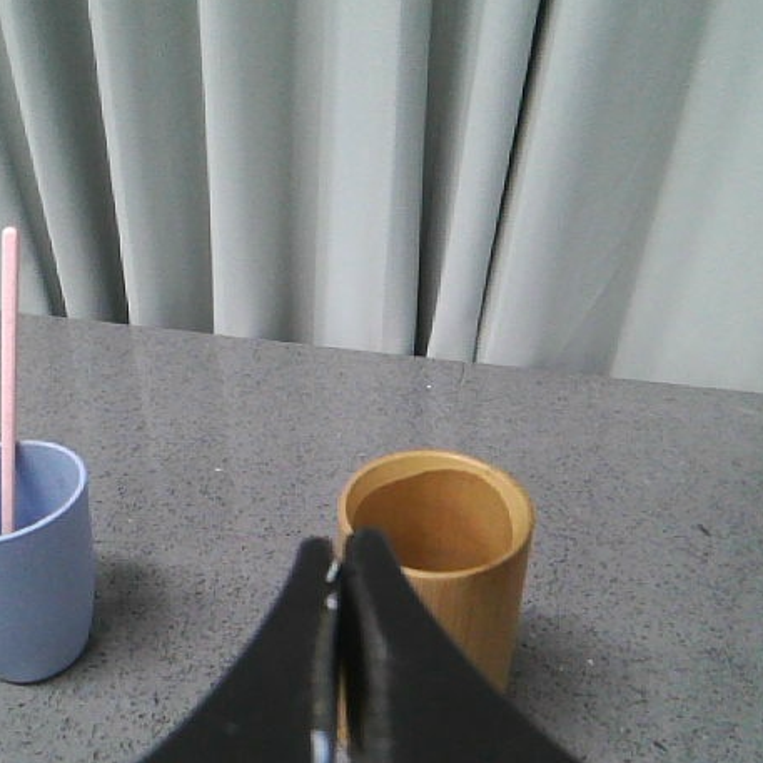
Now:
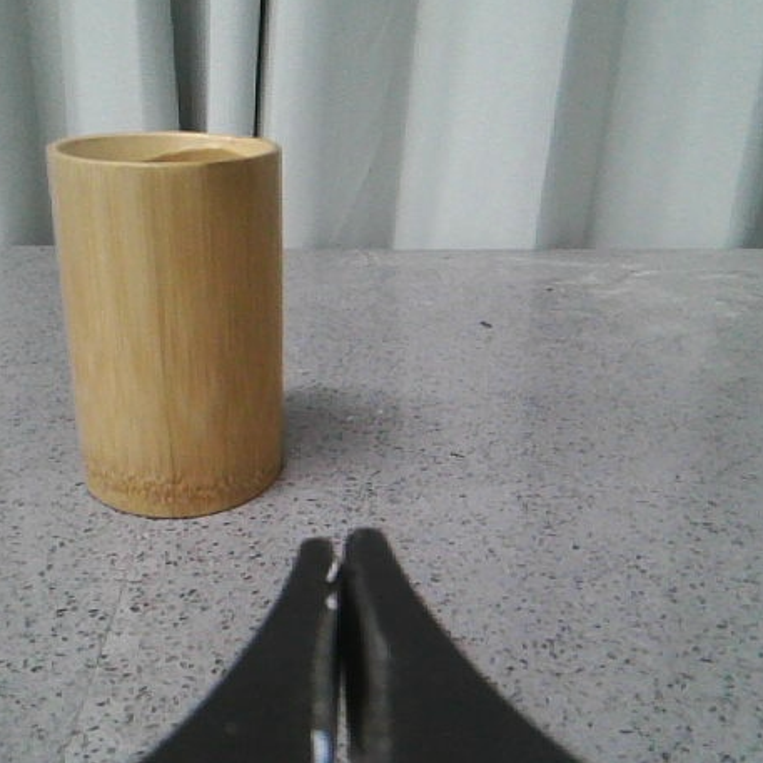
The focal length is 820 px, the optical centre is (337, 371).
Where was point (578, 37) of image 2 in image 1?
out of view
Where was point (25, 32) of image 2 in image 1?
[290, 153]
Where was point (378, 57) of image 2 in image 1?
[626, 194]
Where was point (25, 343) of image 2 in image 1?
[279, 501]
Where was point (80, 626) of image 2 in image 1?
out of view
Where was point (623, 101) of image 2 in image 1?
out of view
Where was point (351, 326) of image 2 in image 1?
[567, 513]
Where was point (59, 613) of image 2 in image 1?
out of view
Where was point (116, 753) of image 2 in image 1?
out of view
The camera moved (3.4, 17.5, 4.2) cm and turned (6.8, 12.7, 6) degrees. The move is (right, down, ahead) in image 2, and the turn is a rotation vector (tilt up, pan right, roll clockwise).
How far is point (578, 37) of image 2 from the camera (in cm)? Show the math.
In image 1: out of view, so can't triangulate
Depth by eye ≈ 63.3 cm
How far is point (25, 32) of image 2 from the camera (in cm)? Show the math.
In image 1: (290, 153)
Lens distortion: small
Corrected for the turn = (290, 153) rotated by (-6.8, -12.7, -6) degrees = (88, 264)
Shift in y = 264 - 32 = 232 px
Pixels from centre = 264 - 371 = -107 px
Depth = (focal length × move down - pixels from centre × move ahead) / shift = (820 × 17.5 - (-107) × 4.2) / 232 = (14350 - (-449.4)) / 232 = 14799.4 / 232 = 63.8 cm
